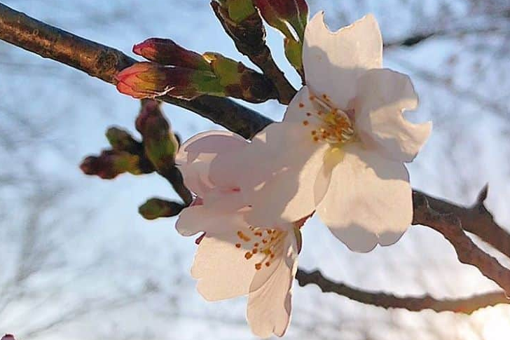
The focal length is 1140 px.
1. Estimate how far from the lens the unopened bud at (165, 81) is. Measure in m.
That's 0.169 metres.
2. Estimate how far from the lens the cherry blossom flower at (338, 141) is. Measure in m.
That's 0.172 metres.
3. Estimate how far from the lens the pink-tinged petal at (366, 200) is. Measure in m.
That's 0.166 metres.
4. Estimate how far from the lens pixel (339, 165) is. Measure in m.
That's 0.171 metres.
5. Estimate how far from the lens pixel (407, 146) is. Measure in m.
That's 0.165 metres.
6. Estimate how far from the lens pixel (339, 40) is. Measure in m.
That's 0.166 metres.
